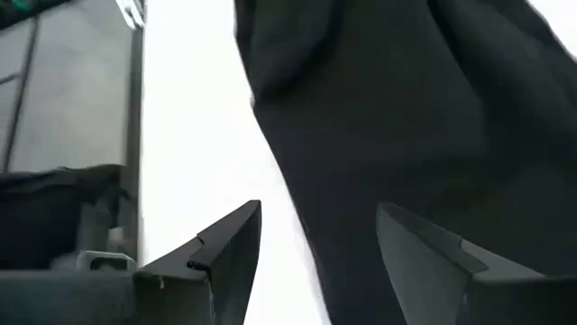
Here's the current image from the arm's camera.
Q: Along the line the hand is pointing, how far ahead of the fingertips does the black garment at column 416, row 91 lie?
A: 133 mm.
Q: The black garment at column 416, row 91 sits on which side of the fingers, left or right?
A: Right.
Q: Based on the wrist camera, what up or down move of the end effector aligns it with the black garment at column 416, row 91?
A: Up by 29 mm.
